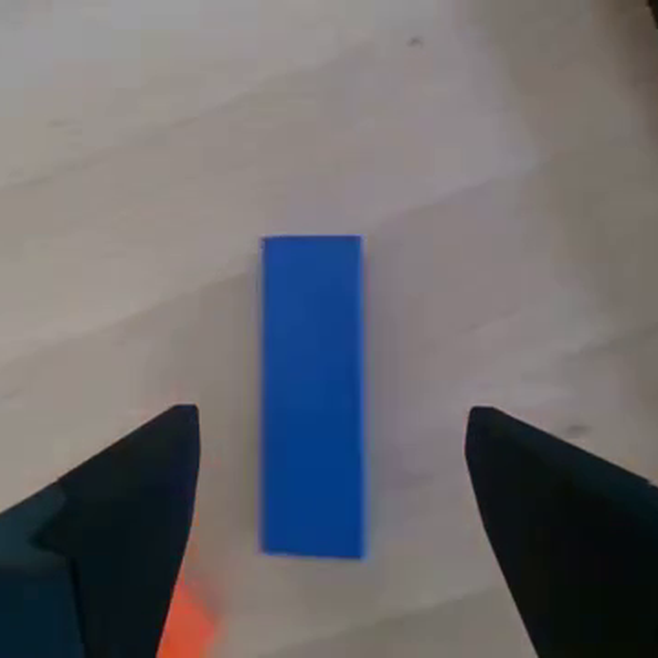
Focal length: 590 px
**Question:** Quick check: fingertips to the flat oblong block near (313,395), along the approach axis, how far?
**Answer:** 0.017 m

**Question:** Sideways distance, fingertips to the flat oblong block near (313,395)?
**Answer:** left by 0.005 m

